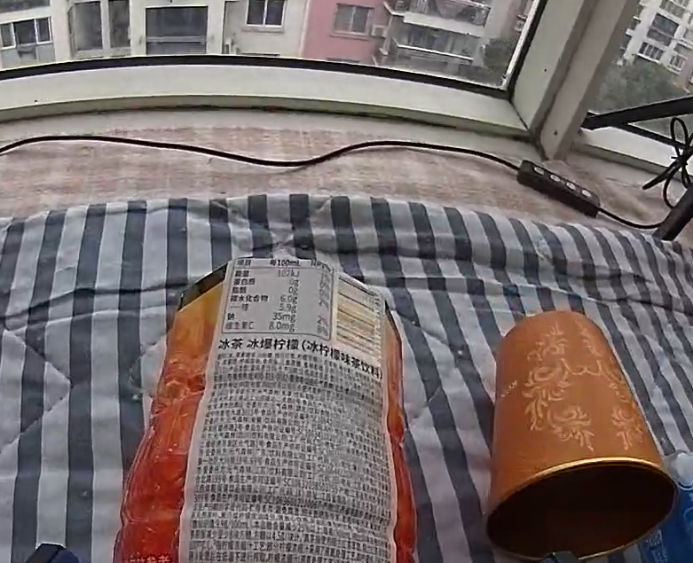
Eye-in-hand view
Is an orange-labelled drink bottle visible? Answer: Yes
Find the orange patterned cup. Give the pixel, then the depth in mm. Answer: (566, 431), 163 mm
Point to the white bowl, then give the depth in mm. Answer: Not found
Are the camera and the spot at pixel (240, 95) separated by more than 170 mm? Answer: Yes
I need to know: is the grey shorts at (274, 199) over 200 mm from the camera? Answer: Grey shorts not visible
